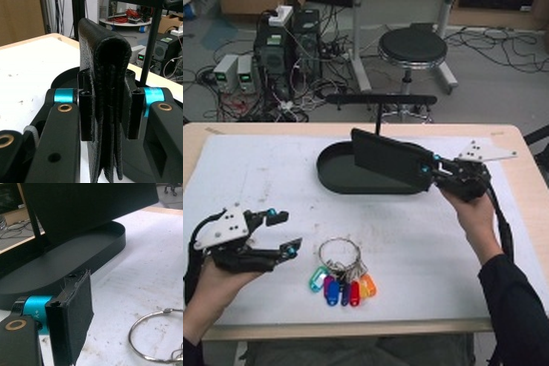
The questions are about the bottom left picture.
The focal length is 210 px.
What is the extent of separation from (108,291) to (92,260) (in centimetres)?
6.3

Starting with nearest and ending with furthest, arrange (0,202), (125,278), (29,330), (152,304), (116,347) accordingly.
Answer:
(29,330)
(116,347)
(152,304)
(125,278)
(0,202)

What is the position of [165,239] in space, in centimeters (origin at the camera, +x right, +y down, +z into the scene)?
(16.1, -7.6, 43.2)

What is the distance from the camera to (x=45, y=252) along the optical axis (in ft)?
1.472

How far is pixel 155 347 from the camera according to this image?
21.0 cm

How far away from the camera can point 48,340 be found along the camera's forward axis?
9.70 inches

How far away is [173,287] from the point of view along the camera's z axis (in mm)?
291

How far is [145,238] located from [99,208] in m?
0.179

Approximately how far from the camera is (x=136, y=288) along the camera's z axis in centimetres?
30.3

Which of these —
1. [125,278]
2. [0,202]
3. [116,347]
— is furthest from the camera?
[0,202]

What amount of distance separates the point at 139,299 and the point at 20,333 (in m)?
0.230

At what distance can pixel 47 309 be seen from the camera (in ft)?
0.255

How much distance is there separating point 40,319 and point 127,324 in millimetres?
177

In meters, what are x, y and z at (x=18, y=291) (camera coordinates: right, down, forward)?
(-0.109, 0.026, 0.342)

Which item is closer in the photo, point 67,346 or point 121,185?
point 67,346

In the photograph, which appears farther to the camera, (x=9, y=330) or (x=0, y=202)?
(x=0, y=202)

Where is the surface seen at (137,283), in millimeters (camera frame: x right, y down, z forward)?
(72, 14, 312)

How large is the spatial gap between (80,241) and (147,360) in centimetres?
33.7

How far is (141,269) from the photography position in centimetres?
34.6

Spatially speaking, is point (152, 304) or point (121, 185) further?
point (121, 185)

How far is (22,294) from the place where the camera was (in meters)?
0.285

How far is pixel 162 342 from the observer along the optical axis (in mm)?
214

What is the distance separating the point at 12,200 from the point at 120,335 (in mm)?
2895
